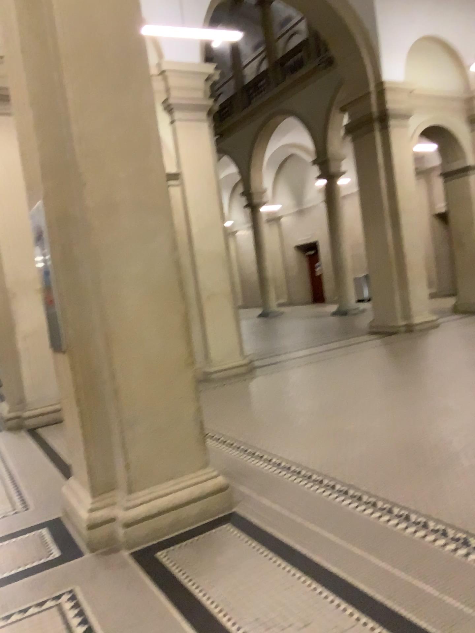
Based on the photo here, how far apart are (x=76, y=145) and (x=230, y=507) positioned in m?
2.39

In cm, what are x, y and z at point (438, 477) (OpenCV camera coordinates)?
(130, 108, 335)

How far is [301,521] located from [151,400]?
3.74 ft

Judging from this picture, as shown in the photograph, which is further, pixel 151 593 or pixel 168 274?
pixel 168 274

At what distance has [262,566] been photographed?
2586mm

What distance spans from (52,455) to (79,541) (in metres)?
1.94

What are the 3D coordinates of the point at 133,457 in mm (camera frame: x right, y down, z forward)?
(-635, 915, 3211)

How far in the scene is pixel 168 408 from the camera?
3.26 meters

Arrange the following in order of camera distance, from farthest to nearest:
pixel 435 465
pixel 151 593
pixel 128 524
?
pixel 435 465 → pixel 128 524 → pixel 151 593

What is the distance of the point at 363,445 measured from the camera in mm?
4051

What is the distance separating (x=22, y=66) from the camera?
3053mm

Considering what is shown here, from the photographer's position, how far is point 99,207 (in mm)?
3082

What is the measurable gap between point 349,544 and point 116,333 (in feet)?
5.71

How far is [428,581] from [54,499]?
109 inches

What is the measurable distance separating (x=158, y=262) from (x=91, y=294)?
0.45 m

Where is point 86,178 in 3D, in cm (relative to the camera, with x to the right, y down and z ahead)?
(-88, -77, 305)

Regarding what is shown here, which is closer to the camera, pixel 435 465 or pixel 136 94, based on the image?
pixel 136 94

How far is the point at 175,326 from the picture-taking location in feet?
10.8

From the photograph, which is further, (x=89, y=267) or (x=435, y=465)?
(x=435, y=465)

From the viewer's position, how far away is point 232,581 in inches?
98.2

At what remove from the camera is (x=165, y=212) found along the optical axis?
129 inches

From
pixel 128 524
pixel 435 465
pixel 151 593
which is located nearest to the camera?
pixel 151 593

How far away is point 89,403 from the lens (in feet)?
10.7
